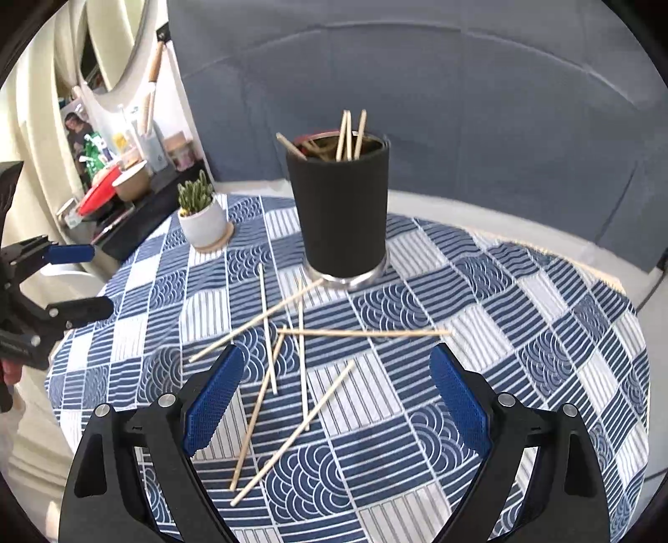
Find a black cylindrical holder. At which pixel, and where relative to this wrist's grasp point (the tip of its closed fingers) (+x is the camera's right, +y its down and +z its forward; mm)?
(340,208), offset (6, -104, 111)

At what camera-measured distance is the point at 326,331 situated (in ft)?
0.894

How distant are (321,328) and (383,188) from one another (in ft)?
0.537

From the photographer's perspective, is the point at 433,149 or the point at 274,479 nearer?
the point at 274,479

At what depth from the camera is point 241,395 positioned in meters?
0.233

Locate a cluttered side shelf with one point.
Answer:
(120, 183)

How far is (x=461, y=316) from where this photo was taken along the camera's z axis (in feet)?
0.887

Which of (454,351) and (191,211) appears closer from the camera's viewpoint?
(454,351)

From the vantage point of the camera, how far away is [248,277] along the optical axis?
0.344m

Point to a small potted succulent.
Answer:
(202, 212)

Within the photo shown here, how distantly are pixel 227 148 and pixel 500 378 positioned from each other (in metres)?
0.658

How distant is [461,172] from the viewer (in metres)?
0.365

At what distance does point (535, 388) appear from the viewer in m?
0.194

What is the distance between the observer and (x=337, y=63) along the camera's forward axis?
11.80 inches

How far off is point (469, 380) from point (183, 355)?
30.6 centimetres

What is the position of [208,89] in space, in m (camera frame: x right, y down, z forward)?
(-0.271, -0.412, 0.395)

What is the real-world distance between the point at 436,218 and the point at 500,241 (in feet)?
0.439

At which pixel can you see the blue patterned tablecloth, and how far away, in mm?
(522, 335), 239 mm

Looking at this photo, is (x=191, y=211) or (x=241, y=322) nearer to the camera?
(x=241, y=322)

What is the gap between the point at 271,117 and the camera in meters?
0.415

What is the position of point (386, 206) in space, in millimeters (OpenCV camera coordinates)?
(58, -79, 271)
